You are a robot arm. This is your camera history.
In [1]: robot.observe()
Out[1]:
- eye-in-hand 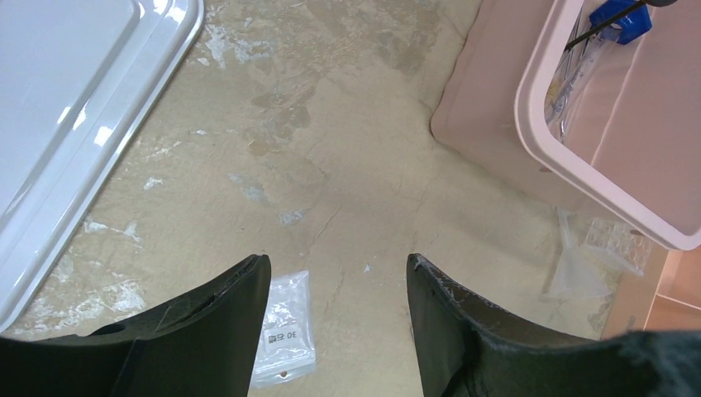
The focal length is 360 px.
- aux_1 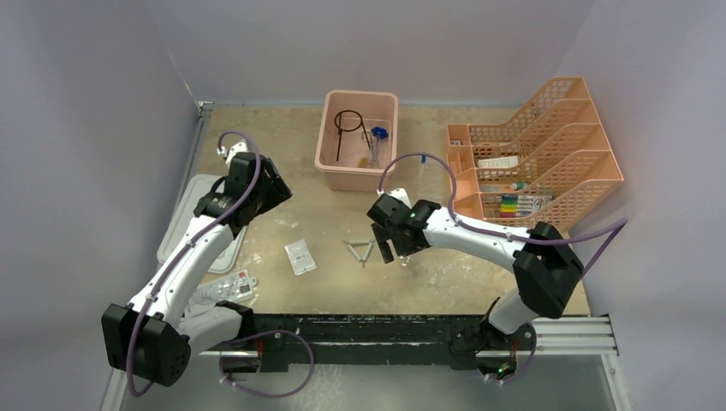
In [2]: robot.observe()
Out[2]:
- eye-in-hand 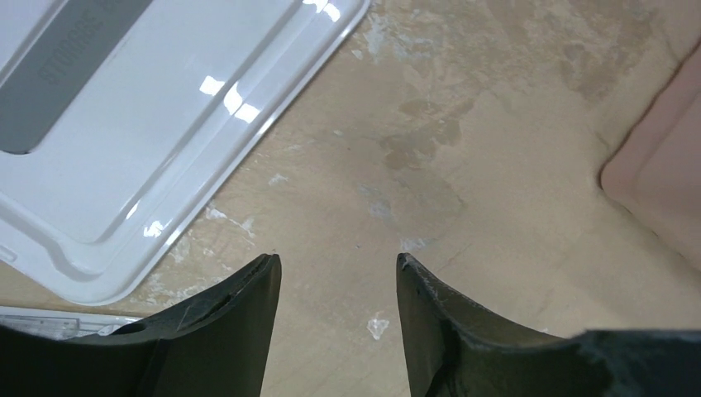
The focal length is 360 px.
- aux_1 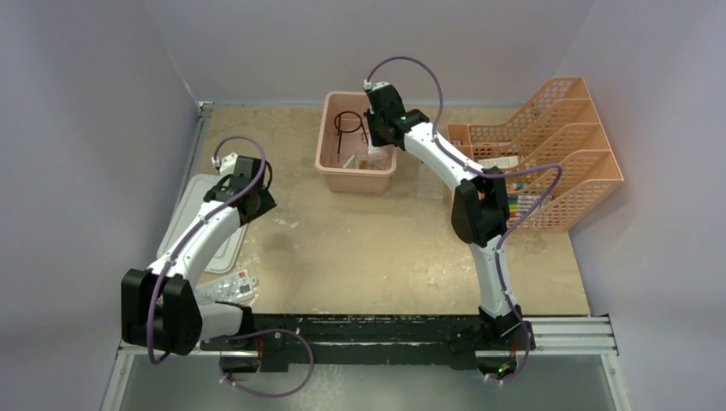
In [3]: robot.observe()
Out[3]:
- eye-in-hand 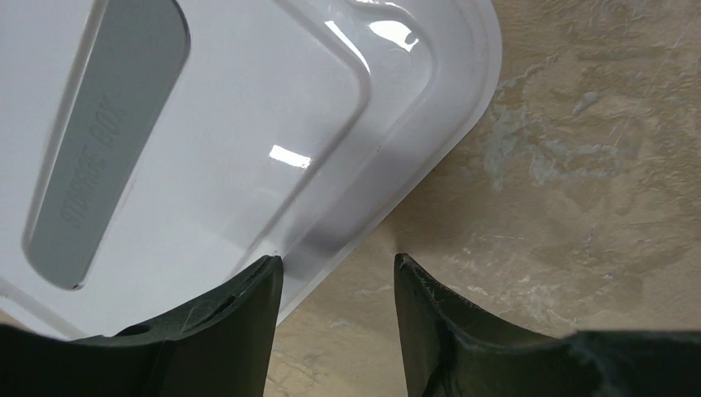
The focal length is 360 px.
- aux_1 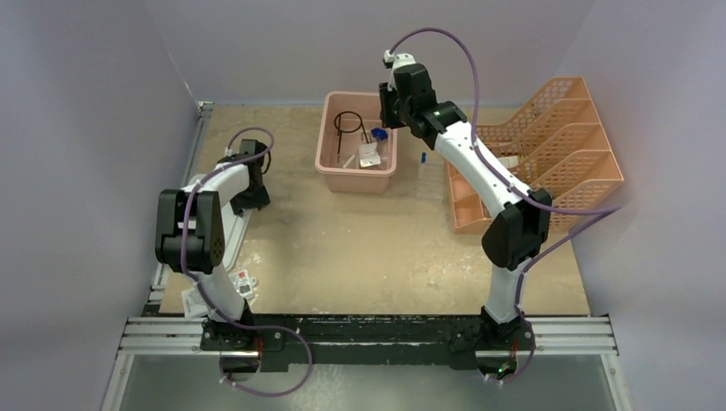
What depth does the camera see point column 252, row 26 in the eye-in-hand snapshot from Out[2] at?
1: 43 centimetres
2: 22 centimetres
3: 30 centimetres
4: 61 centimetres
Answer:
2
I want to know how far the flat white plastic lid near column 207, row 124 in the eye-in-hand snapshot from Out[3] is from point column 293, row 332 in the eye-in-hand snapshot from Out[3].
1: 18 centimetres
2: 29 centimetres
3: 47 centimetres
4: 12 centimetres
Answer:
4
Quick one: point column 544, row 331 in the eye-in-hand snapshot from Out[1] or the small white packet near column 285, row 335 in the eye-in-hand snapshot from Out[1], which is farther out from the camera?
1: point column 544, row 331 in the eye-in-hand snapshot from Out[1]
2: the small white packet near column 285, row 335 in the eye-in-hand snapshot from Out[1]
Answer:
2
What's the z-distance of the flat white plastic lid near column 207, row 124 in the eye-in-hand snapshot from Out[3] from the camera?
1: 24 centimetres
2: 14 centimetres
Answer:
2
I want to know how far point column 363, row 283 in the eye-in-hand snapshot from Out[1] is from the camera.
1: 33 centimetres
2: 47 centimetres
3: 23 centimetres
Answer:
1
